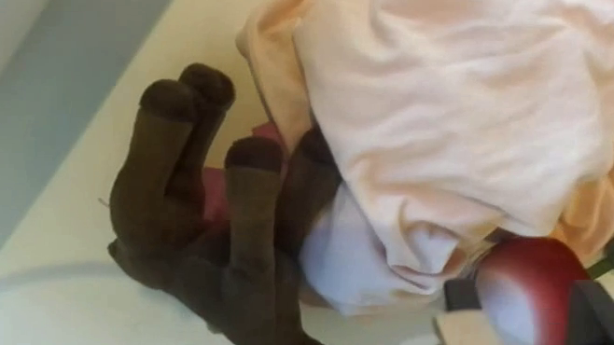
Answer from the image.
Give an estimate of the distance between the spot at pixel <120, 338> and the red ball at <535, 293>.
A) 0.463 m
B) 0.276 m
B
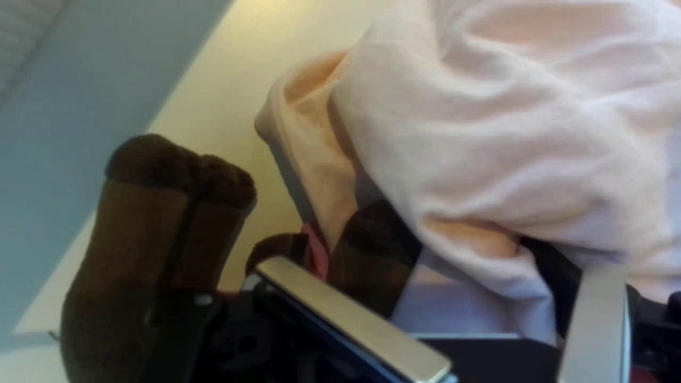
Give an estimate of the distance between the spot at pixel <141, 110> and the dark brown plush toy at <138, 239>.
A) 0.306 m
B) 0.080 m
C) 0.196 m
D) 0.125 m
B
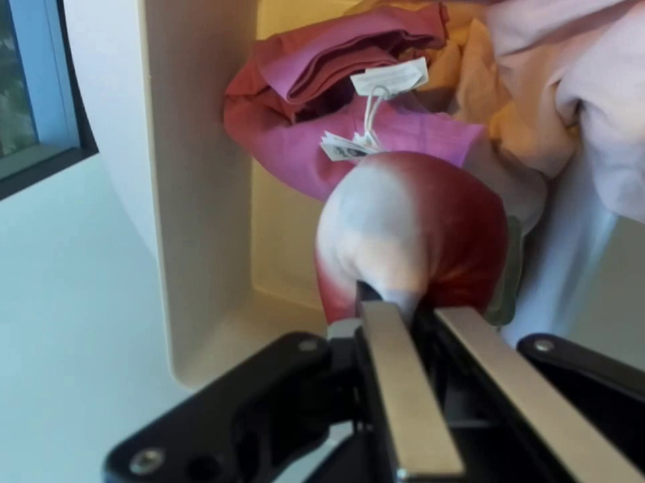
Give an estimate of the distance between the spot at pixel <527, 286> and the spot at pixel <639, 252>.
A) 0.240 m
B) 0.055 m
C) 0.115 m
C
